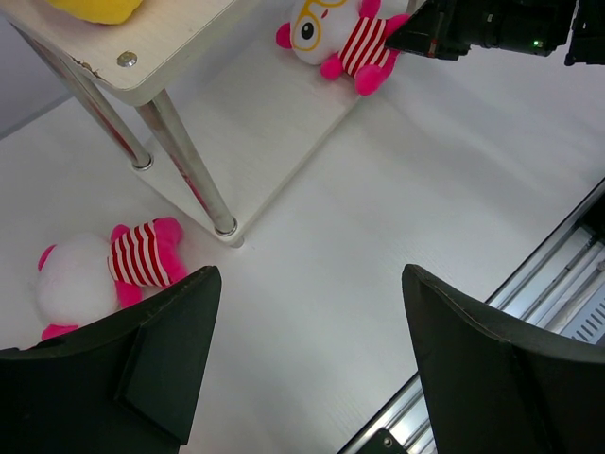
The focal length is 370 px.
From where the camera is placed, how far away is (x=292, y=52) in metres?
0.586

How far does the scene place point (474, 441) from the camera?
0.277ft

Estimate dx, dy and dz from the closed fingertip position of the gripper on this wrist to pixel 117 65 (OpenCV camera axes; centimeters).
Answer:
(-11.4, -11.5, 6.8)

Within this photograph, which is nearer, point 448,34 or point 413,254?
point 448,34

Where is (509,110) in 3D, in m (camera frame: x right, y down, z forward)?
(0.341, -0.198, 0.619)

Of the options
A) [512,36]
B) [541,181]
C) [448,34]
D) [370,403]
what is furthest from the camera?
[541,181]

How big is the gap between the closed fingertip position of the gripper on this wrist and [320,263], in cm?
38.2

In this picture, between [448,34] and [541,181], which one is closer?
[448,34]

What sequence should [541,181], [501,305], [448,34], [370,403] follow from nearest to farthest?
[448,34] < [370,403] < [501,305] < [541,181]

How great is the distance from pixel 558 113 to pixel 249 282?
581 millimetres

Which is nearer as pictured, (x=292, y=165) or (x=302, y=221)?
(x=292, y=165)

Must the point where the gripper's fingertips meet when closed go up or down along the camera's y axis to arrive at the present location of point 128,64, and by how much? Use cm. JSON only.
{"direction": "up", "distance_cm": 11.6}

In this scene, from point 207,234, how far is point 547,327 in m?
0.492

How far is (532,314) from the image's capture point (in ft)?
1.638

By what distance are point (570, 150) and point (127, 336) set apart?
2.316 feet

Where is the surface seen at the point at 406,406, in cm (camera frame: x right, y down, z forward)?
(12.6, 22.5, 46.3)

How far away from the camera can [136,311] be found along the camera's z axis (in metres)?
0.096

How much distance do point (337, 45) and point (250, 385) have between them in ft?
1.574

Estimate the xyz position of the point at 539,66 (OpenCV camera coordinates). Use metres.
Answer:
(0.414, -0.287, 0.651)

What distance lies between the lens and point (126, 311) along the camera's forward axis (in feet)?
0.317

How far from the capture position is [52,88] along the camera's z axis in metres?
0.632

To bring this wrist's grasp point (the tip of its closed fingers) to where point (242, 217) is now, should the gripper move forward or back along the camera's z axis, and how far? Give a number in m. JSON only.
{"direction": "forward", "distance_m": 0.338}

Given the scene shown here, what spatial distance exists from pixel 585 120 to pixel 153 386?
0.757m

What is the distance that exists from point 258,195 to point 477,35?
32.3 centimetres

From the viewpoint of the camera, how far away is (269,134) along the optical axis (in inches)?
20.97

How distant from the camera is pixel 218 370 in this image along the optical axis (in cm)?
48.1

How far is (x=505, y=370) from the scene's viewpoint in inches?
2.72
